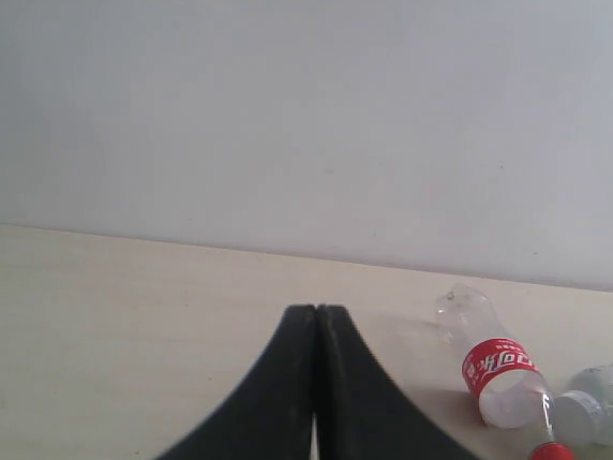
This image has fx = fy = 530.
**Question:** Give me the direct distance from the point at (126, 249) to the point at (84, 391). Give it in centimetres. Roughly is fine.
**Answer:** Approx. 25 cm

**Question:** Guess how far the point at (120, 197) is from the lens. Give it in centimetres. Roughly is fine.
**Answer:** Approx. 66 cm

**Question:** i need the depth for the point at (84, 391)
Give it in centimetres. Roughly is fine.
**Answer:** Approx. 43 cm

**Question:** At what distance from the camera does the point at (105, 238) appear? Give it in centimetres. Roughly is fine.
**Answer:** Approx. 67 cm

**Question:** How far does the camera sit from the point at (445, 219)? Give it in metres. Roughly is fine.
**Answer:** Approx. 0.72 m

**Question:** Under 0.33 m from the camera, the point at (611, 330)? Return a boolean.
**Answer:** False

